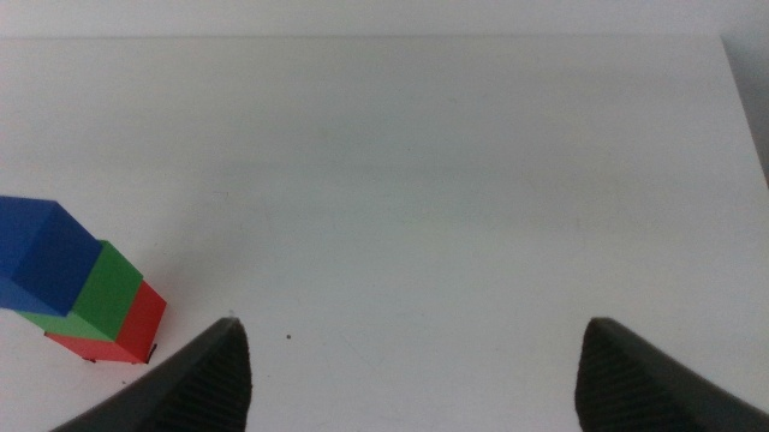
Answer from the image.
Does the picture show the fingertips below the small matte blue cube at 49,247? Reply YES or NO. YES
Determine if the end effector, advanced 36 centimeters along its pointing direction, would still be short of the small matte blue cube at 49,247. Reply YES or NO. NO
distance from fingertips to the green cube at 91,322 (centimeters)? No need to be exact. ~30 centimeters
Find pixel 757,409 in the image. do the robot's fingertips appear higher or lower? higher
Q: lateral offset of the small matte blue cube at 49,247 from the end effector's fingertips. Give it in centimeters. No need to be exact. left by 20 centimeters
